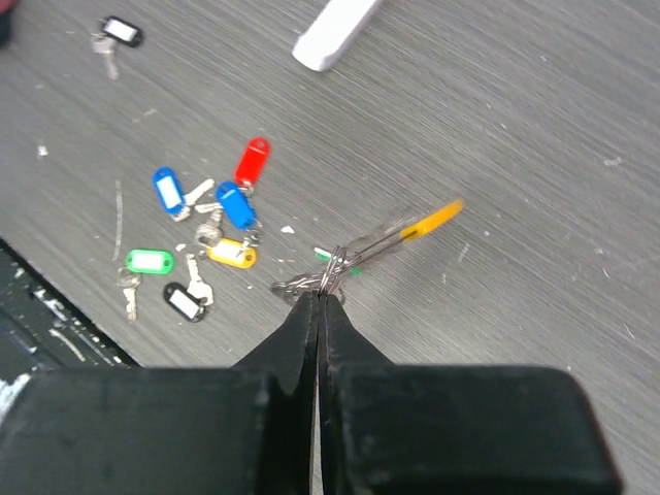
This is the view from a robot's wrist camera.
Tell me how far into the scene the spot at (449,174) sits, measured from the camera. Give it in centimeters. Format: JSON
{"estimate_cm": 34.2}
delta depth the seventh key at pixel (119,32) vs the spot at (602,170) (centimeters)? Format: JSON
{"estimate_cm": 8.0}
Find the depth of the spot at (54,126). Give it in centimeters. Format: JSON
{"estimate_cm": 41.5}
Range to the spot at (598,233) (centimeters)? Format: JSON
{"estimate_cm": 31.9}
Estimate the real-world distance between the seventh key at pixel (119,32) and the spot at (36,127). Give it in centimeters. Format: JSON
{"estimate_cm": 13.2}
